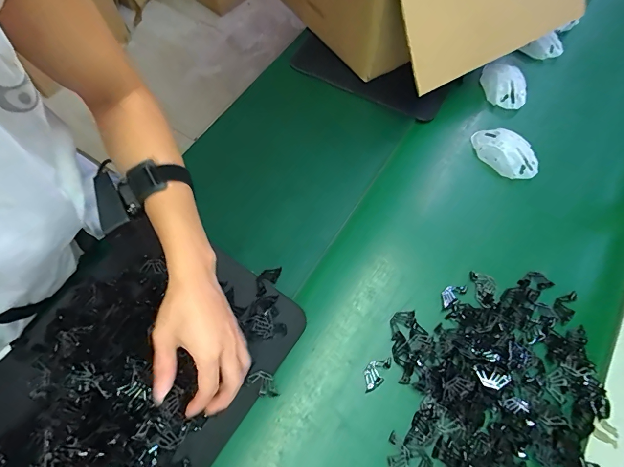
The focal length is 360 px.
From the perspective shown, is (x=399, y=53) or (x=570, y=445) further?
(x=399, y=53)

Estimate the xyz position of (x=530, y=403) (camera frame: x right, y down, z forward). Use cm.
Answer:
(27.7, 21.6, 45.7)

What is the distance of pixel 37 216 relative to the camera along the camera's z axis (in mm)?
320

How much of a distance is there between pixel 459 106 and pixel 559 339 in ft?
1.39

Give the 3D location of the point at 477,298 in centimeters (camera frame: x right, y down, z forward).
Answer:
(23.5, 9.2, 51.1)

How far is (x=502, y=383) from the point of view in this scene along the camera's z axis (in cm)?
45.1

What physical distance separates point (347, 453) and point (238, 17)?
6.391ft

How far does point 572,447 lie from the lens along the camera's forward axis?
438 millimetres

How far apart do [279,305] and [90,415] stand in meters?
0.25

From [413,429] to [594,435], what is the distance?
0.23 meters

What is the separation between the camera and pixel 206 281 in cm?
36.6

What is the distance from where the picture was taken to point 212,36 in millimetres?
1790

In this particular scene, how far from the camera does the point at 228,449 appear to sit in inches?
17.02

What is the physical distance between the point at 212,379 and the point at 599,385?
18.91 inches

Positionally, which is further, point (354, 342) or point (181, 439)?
point (354, 342)

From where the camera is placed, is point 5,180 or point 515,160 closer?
point 5,180

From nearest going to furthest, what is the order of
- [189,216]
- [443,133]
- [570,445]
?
1. [189,216]
2. [570,445]
3. [443,133]

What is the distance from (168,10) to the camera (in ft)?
6.10

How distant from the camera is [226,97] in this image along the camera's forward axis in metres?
1.67

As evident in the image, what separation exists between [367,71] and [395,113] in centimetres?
8.9

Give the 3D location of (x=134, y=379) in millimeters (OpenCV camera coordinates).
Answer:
(-211, 174, 429)

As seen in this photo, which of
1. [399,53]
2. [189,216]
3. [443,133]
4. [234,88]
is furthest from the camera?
[234,88]

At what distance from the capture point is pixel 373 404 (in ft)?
1.51
